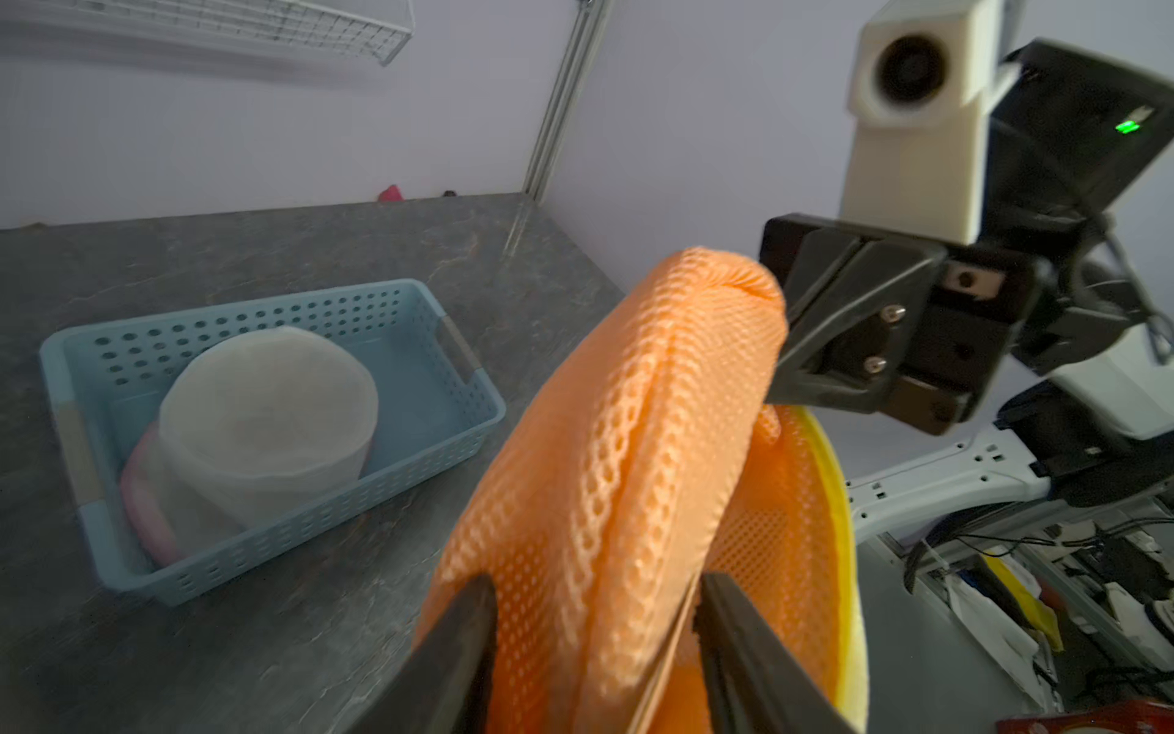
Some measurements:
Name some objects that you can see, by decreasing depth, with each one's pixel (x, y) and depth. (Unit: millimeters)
1. white plastic container: [263, 424], 383 mm
2. blue plastic basket: [106, 383], 354 mm

